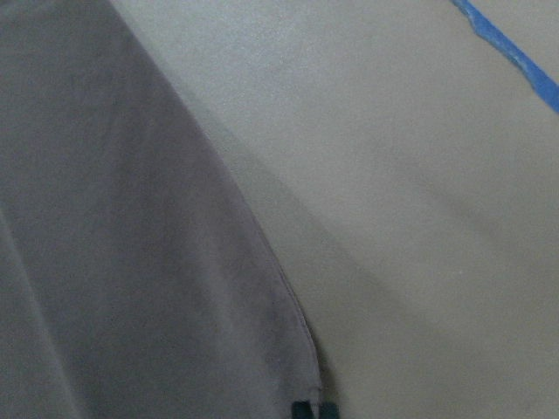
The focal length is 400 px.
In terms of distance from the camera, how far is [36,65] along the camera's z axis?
0.823ft

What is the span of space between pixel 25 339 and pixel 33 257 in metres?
0.045

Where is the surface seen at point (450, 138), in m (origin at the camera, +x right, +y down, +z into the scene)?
(0.084, -0.035, 0.201)

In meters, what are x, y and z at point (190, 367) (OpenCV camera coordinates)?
(-0.045, 0.080, 0.202)

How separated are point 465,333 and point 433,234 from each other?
4.7cm

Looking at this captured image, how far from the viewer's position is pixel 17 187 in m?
0.237

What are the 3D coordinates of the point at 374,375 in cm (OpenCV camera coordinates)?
(4.3, 7.8, 18.7)

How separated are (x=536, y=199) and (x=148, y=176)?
0.197 metres

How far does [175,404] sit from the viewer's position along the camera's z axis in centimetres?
20.0

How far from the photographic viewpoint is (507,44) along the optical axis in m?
0.204

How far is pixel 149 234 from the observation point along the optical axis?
0.218 m

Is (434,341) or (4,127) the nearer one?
(434,341)

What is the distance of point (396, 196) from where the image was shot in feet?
0.657

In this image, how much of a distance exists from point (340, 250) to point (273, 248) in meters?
0.033

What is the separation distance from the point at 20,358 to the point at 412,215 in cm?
22.1

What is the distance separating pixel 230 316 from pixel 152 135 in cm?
11.0

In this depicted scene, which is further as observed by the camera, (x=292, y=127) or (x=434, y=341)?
(x=292, y=127)

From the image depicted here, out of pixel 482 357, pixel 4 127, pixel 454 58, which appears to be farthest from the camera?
pixel 4 127

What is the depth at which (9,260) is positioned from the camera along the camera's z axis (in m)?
0.229

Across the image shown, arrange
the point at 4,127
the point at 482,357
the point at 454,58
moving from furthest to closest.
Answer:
the point at 4,127
the point at 454,58
the point at 482,357

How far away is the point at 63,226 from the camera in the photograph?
22.8cm

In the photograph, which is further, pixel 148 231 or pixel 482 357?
pixel 148 231

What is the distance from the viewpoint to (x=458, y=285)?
0.188 meters
